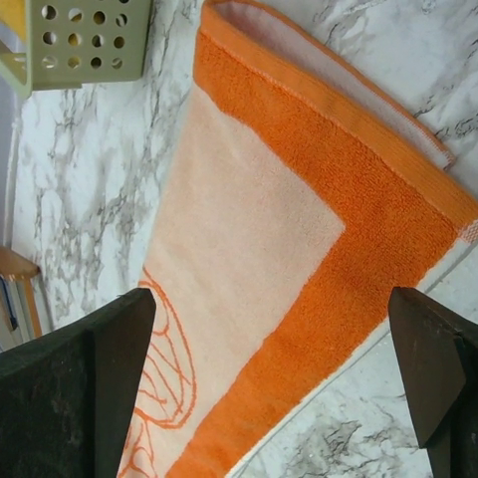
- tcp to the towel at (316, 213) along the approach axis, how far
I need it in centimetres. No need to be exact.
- 8 centimetres along the approach axis.
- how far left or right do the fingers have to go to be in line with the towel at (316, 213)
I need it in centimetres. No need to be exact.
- For the towel at (316, 213): 2 centimetres right.
